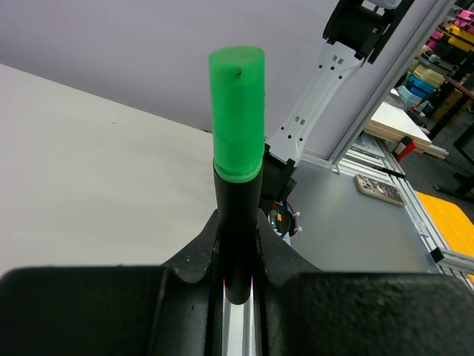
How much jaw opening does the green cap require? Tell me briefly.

Roughly 0.6 inches.

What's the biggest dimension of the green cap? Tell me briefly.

1.5 inches, roughly.

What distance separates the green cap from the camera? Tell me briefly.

Looks like 2.7 inches.

